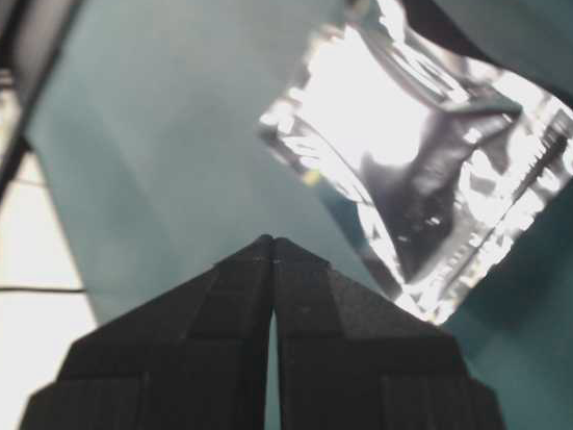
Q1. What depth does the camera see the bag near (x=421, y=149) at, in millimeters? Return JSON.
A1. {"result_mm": 322}

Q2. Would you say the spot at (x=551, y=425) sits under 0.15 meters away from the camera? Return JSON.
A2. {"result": false}

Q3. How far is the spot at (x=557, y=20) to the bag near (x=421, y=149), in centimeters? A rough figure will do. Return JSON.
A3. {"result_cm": 8}

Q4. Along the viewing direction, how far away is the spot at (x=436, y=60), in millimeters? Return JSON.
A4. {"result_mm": 323}

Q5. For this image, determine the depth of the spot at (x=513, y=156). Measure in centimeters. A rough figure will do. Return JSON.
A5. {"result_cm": 29}

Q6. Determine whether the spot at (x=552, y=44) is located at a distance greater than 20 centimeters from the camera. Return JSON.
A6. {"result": true}

